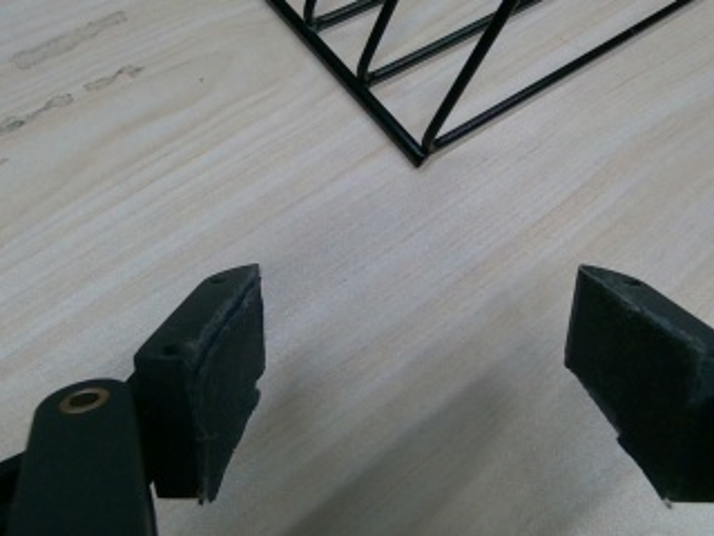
closest to lens, the rack seen at (416, 141) or the point at (498, 452): point at (498, 452)
the point at (503, 228) camera range (cm): 14.1
the point at (670, 479) depth (from camera) (cm): 7.0
Euclidean the point at (409, 166)–the rack seen at (416, 141) (cm): 0.8
the point at (623, 103) z-depth (cm): 16.1
